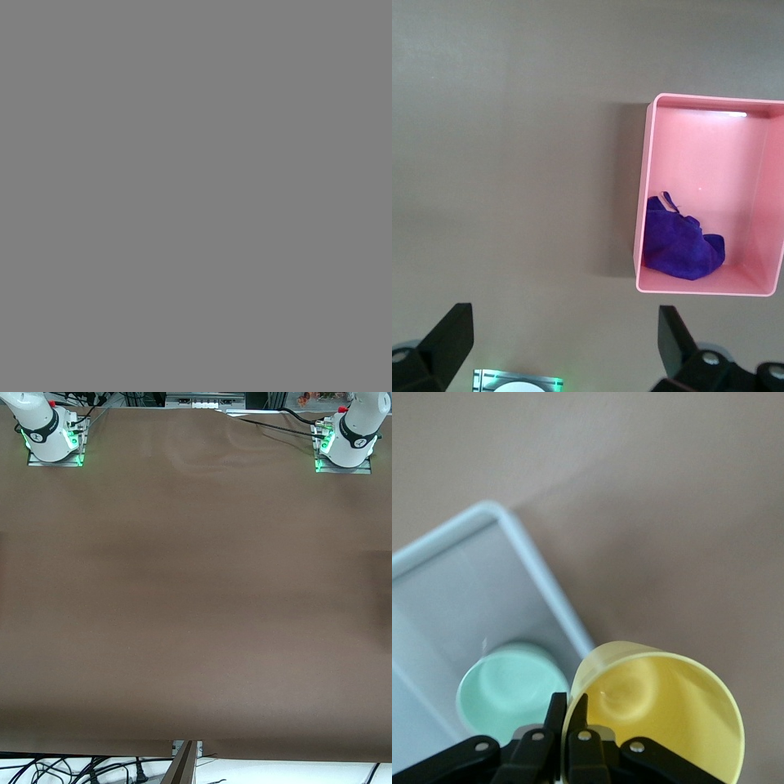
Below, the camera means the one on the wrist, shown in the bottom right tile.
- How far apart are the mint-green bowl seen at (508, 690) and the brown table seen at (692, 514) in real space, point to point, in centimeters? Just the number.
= 30.2
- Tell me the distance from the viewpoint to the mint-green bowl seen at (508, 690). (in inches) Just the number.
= 15.4
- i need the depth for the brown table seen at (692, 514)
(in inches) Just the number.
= 13.8
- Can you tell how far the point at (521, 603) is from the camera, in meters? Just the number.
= 0.363
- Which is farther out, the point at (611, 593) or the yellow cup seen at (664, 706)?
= point at (611, 593)
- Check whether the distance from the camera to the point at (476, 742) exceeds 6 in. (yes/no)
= No.
